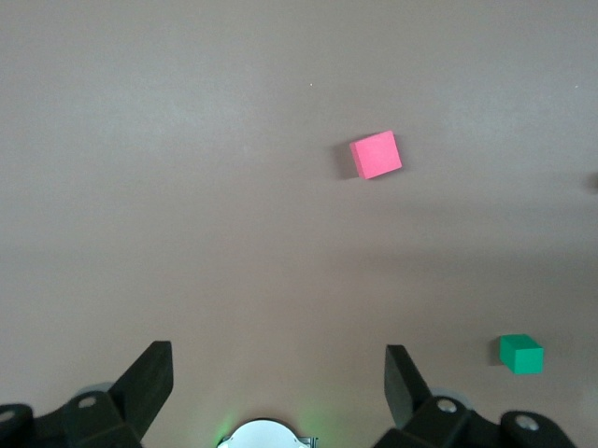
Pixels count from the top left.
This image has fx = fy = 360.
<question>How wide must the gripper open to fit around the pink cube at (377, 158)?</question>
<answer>Just about 6.6 centimeters.</answer>
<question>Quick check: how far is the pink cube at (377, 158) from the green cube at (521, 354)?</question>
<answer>Close to 43.7 centimeters.</answer>
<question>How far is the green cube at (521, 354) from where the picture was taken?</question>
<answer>Roughly 63.5 centimeters from the viewpoint.</answer>
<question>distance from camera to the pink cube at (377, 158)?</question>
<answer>The camera is 55.7 centimeters from the pink cube at (377, 158).</answer>
